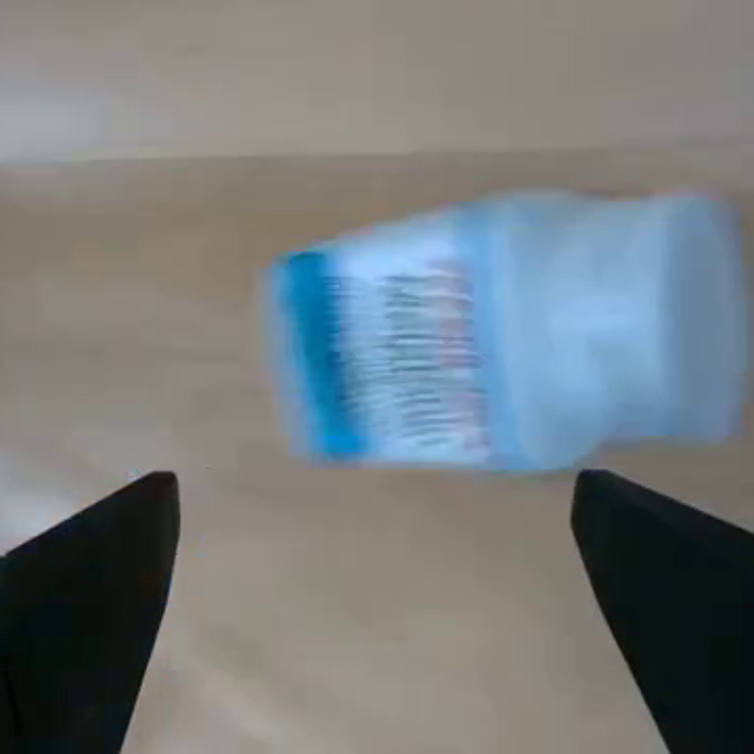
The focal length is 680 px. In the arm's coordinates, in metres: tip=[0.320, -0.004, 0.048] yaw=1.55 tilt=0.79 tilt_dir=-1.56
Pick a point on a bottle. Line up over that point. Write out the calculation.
Bottle: at (495, 334)
Where the gripper would land: (469, 442)
Gap right in the picture ≈ 0.003 m
Gap up in the picture ≈ 0.021 m
Picture right, in the arm's axes = (cos(yaw), sin(yaw)) = (cos(1.55), sin(1.55)) = (0.021, 1.000)
Picture up, in the arm's axes = (-sin(yaw), cos(yaw)) = (-1.000, 0.021)
Move = gap right * picture right + gap up * picture up = 0.003 * (0.021, 1.000) + 0.021 * (-1.000, 0.021) = (-0.021, 0.003) m
Target = tip + move = (0.320, -0.004) + (-0.021, 0.003) = (0.299, -0.001) m
Distance to move = sqrt((-0.021)^2 + 0.003^2) = 0.021 m
Lined up before the move (within 0.02 m)? 0.021 >= 0.02, so no
